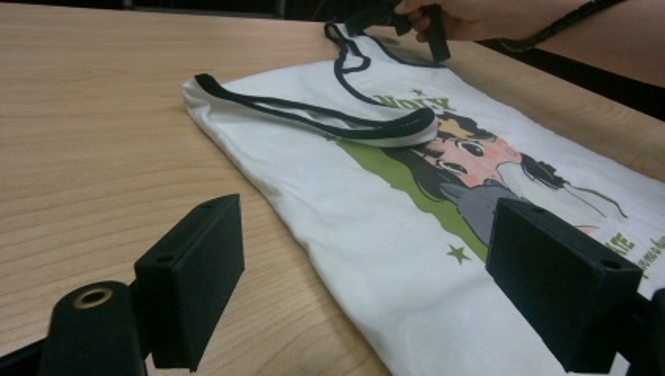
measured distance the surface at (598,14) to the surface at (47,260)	46.5cm
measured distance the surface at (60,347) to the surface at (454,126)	31.7cm
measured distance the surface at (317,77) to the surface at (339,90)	2.5cm
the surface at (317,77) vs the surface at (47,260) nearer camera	the surface at (47,260)
